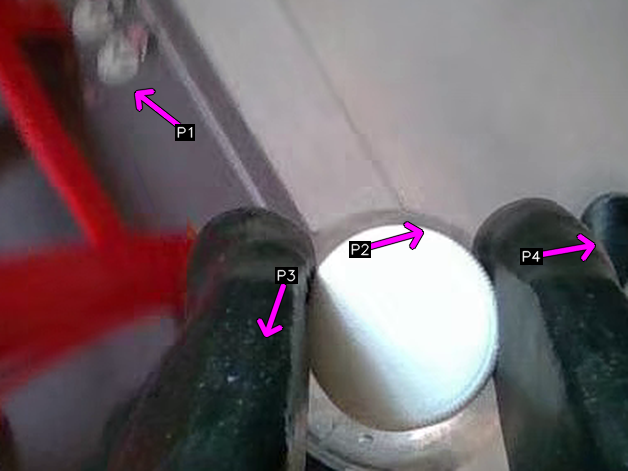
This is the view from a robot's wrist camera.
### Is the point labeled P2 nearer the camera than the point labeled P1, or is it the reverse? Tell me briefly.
The point labeled P2 is nearer.

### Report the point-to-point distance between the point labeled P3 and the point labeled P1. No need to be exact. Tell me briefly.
70 cm

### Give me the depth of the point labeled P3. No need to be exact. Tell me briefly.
7 cm.

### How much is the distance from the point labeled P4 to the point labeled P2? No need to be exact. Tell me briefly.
Around 2 cm.

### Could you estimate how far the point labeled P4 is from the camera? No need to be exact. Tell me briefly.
It's 8 cm away.

